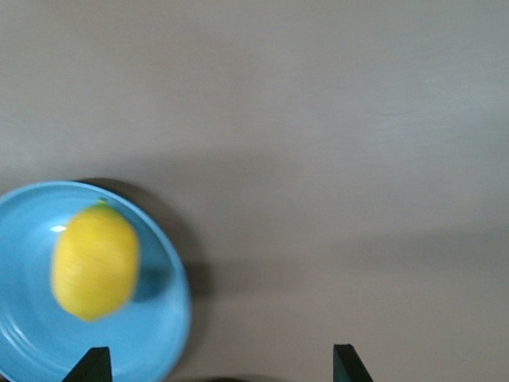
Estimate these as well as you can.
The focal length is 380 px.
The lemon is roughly 7.4cm across.
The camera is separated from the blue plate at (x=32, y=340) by 33.8cm.
